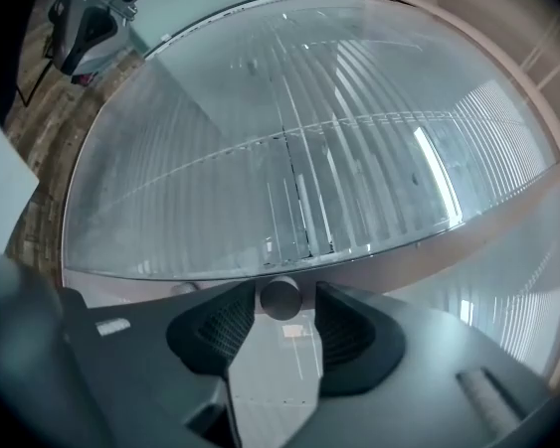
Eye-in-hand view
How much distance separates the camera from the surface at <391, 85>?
15.0 cm
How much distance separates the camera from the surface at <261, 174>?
16.4 cm
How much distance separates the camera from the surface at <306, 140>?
15.8 cm
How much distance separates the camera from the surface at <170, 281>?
13.9 cm
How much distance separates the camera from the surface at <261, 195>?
16.0 cm
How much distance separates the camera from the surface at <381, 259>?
10.3 cm
